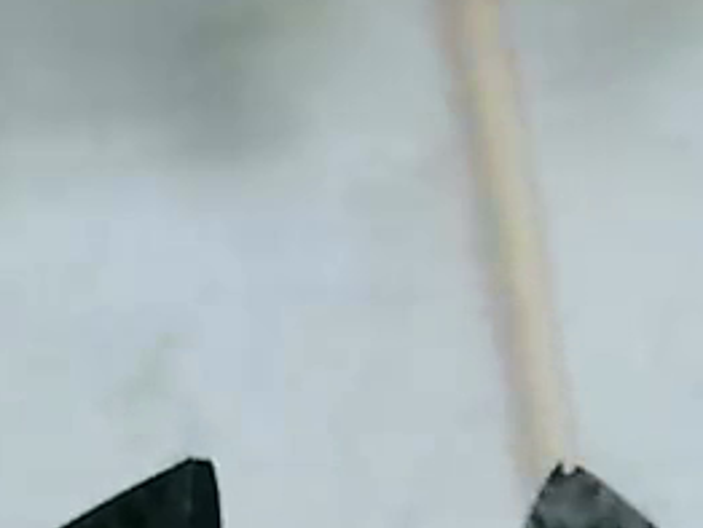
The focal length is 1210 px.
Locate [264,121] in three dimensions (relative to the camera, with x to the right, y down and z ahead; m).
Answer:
(-0.013, -0.021, 0.176)

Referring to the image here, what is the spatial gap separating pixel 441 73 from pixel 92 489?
0.295 feet

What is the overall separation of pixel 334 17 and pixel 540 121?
0.035 m

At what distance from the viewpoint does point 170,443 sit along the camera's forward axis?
0.198 m

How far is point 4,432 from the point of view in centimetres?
19.4

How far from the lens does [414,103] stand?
0.178 meters

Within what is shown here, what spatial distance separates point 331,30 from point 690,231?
0.215ft

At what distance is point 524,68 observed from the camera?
0.178 meters

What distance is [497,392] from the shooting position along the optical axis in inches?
7.92

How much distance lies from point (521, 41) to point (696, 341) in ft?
0.198

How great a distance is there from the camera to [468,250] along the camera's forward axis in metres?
0.189

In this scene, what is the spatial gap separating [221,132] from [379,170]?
2.4cm

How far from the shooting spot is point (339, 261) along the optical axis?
0.187m

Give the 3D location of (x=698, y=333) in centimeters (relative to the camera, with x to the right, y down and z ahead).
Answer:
(5.6, 1.1, 20.1)

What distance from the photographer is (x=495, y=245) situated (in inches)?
7.46

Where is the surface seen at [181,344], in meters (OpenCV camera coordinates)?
(-0.027, 0.013, 0.189)

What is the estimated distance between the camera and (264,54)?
17.2 centimetres
